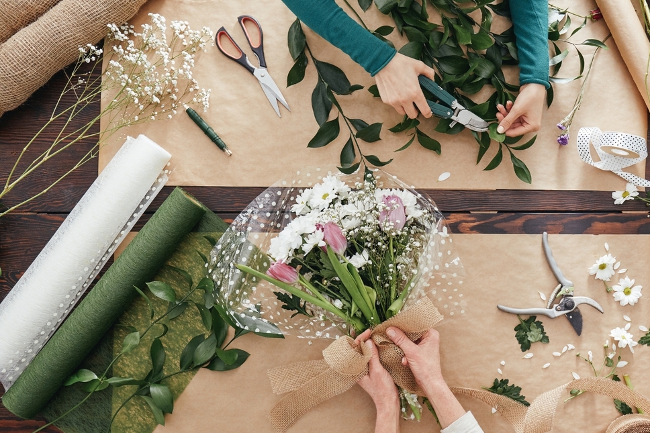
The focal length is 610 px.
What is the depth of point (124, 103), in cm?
112.4
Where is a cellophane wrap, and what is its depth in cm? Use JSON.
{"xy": [279, 215], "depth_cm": 103.7}
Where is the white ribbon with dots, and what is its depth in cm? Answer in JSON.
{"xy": [637, 180], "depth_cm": 114.9}
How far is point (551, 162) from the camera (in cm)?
115.7
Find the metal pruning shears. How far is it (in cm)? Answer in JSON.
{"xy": [559, 292], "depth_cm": 113.6}
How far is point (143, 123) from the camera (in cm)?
112.4
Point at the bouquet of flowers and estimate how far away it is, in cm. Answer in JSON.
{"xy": [335, 255], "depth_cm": 91.5}
